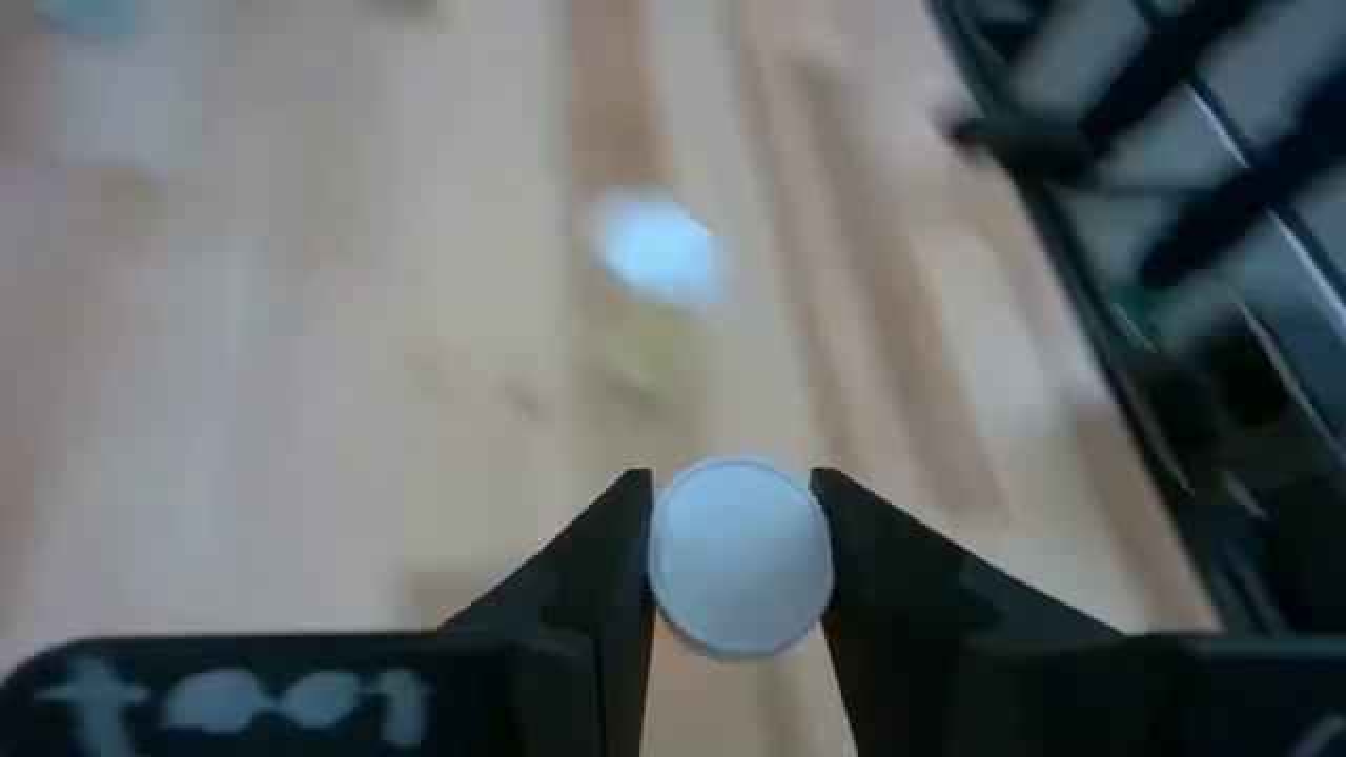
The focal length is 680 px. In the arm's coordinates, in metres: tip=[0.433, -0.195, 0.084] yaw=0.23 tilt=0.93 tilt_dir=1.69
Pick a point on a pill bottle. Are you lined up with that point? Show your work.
Pill bottle: at (735, 558)
Spot straight below the gripper: (741, 505)
Gap right in the picture: about -0.005 m
Gap up in the picture: about -0.014 m
Picture right, in the arm's axes = (cos(yaw), sin(yaw)) = (cos(0.23), sin(0.23)) = (0.974, 0.228)
Picture up, in the arm's axes = (-sin(yaw), cos(yaw)) = (-0.228, 0.974)
Move = gap right * picture right + gap up * picture up = -0.005 * (0.974, 0.228) + (-0.014) * (-0.228, 0.974) = (-0.002, -0.015) m
Target = tip + move = (0.433, -0.195) + (-0.002, -0.015) = (0.431, -0.210) m
Distance to move = sqrt((-0.002)^2 + (-0.015)^2) = 0.015 m
Lined up (within 0.02 m)? 0.015 < 0.02, so yes
